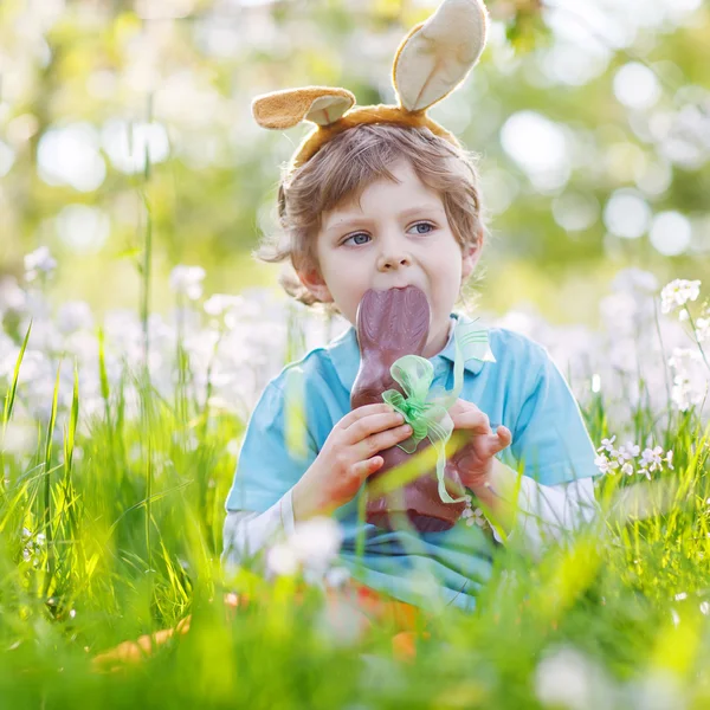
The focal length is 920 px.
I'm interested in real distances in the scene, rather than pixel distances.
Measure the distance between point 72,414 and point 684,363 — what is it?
175 cm

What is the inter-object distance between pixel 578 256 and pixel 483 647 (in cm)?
1916

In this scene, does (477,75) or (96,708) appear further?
(477,75)

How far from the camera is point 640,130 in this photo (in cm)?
1888

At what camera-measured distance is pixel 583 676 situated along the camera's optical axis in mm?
901

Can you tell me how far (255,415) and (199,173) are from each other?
55.7ft

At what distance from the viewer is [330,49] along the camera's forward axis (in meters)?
9.30

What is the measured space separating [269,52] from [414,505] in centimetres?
1121

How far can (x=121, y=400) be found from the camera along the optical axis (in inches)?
108

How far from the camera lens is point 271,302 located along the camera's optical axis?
4.23 m

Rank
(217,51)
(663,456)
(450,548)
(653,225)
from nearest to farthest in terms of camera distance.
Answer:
(450,548)
(663,456)
(217,51)
(653,225)

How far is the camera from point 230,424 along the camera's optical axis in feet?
11.6

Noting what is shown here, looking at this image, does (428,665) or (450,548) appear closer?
(428,665)

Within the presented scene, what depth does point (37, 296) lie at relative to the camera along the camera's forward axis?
3.95 metres

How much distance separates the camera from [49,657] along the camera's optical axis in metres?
1.40

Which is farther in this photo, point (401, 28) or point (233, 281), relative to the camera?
point (233, 281)

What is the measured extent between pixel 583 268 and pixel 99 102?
1105 centimetres

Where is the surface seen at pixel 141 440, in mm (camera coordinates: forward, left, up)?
(2420, 561, -226)

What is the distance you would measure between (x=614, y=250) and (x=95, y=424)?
17.7 metres

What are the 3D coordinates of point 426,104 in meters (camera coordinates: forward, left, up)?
(2.50, -0.19, 0.68)

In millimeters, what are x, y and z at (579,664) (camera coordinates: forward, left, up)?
(978, -238, -329)

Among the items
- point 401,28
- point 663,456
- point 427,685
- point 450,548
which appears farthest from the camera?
point 401,28

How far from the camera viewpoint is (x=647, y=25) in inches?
690
